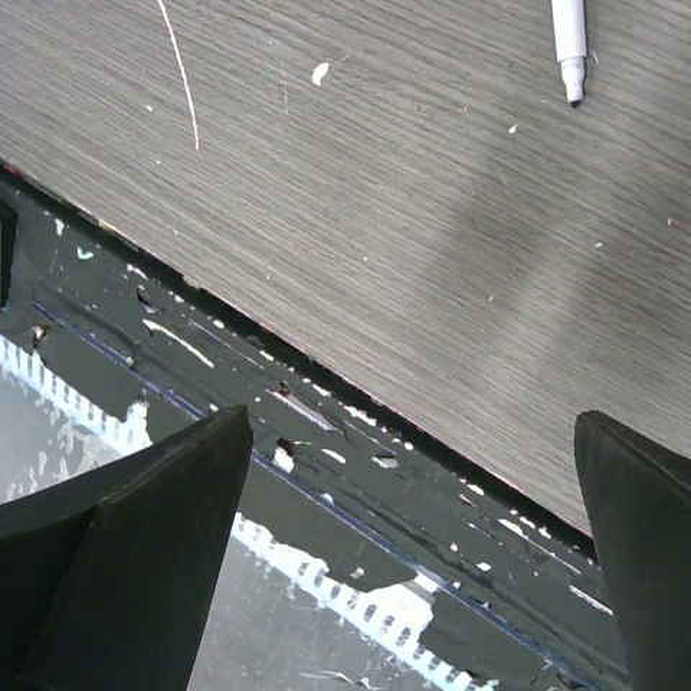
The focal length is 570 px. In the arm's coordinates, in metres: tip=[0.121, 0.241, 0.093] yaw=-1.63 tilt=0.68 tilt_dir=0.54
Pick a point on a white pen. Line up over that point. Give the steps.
White pen: at (565, 43)
Going straight down, the gripper lands at: (502, 334)
Gap right in the image ≈ 0.019 m
Gap up in the image ≈ 0.099 m
Image right, in the arm's axes = (cos(yaw), sin(yaw)) = (cos(-1.63), sin(-1.63)) = (-0.059, -0.998)
Image up, in the arm's axes = (-sin(yaw), cos(yaw)) = (0.998, -0.059)
Move = gap right · image right + gap up · image up = 0.019 · (-0.059, -0.998) + 0.099 · (0.998, -0.059) = (0.098, -0.025) m
Goal = tip + move = (0.121, 0.241) + (0.098, -0.025) = (0.219, 0.216) m
Distance to move = √(0.098² + (-0.025)²) = 0.101 m
Lined up already (within 0.02 m)? 0.101 ≥ 0.02, so no
